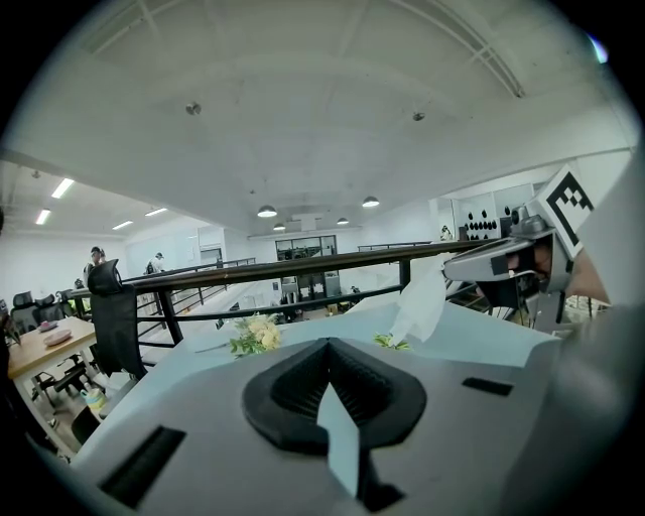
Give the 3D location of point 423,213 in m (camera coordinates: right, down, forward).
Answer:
(3.053, -1.491, 4.131)

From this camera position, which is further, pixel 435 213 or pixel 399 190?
pixel 399 190

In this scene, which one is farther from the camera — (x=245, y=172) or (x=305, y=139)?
(x=245, y=172)

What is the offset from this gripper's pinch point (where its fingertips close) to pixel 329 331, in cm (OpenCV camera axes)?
(0.5, 20.6, 42.1)

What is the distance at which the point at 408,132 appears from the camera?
2511mm

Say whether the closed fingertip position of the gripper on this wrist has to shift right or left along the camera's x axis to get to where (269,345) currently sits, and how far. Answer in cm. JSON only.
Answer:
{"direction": "left", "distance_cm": 17.3}

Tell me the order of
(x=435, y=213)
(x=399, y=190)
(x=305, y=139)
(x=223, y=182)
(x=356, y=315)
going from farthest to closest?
(x=399, y=190) → (x=435, y=213) → (x=223, y=182) → (x=305, y=139) → (x=356, y=315)

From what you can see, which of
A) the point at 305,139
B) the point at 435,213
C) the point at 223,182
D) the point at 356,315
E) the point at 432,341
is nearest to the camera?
the point at 432,341

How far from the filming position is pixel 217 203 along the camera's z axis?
3327 mm

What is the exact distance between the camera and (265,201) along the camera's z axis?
4.958 meters

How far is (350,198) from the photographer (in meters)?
5.660

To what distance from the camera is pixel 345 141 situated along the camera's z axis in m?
2.860

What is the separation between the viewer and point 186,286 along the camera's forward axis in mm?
603

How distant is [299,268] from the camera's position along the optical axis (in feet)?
2.314

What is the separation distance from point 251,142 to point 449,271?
374.7cm

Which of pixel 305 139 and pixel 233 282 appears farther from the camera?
pixel 305 139

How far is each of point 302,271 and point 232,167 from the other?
3.896 metres

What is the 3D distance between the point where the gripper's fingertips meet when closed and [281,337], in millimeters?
489

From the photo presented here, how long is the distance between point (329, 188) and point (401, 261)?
476.7 centimetres

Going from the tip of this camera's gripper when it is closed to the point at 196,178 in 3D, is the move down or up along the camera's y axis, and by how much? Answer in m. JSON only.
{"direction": "up", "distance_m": 1.729}

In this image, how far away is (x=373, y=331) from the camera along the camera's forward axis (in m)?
0.491

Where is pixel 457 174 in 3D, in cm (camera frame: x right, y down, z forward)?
(320.9, -210.9, 271.4)

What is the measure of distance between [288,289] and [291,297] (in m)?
0.442

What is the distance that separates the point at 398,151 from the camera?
3.185 metres

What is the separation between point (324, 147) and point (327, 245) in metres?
4.290

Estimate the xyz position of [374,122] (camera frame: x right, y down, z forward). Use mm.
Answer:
(976, -2775, 2330)

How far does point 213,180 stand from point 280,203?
2.602m
